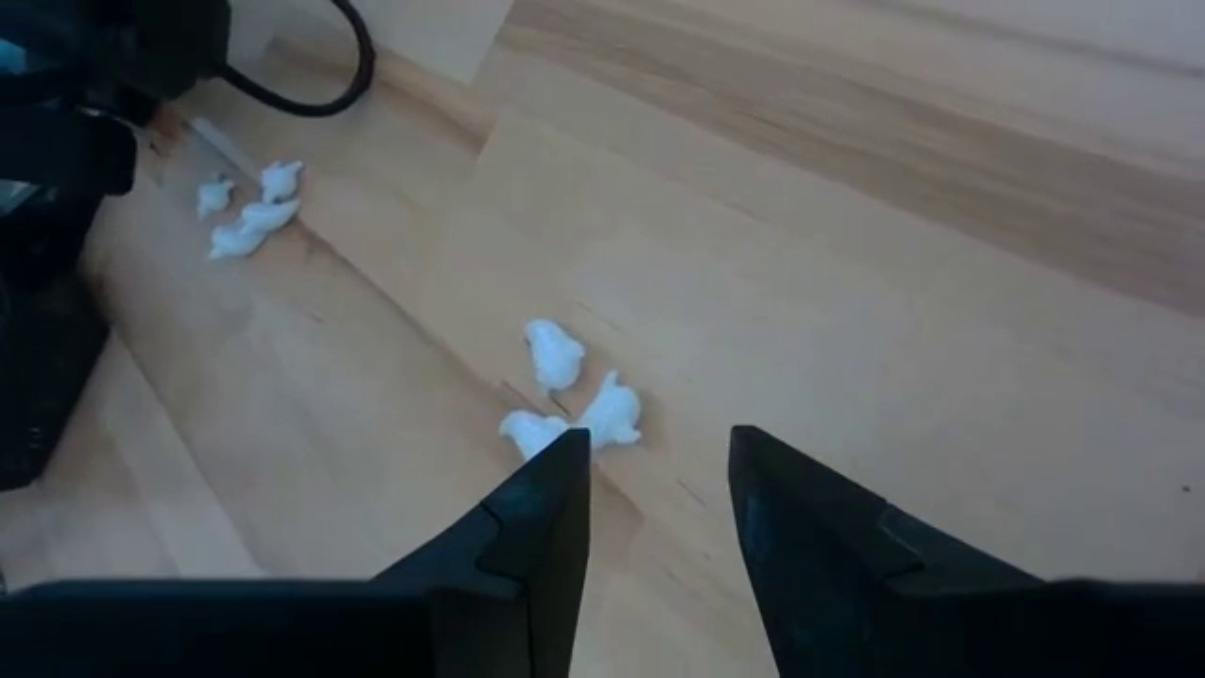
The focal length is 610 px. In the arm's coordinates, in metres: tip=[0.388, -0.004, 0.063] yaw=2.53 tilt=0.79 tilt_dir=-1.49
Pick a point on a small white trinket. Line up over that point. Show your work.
Small white trinket: pixel (612, 413)
Spot straight below the gripper: (782, 458)
Error right in the image ≈ -0.046 m
Error up in the image ≈ 0.014 m
Image right, in the arm's axes = (cos(yaw), sin(yaw)) = (cos(2.53), sin(2.53)) = (-0.819, 0.574)
Image up, in the arm's axes = (-sin(yaw), cos(yaw)) = (-0.574, -0.819)
Move = error right * image right + error up * image up = -0.046 * (-0.819, 0.574) + 0.014 * (-0.574, -0.819) = (0.030, -0.038) m
Goal = tip + move = (0.388, -0.004) + (0.030, -0.038) = (0.418, -0.042) m
Distance to move = sqrt(0.030^2 + (-0.038)^2) = 0.048 m
Lined up before moving (within 0.02 m)? 0.048 >= 0.02, so no
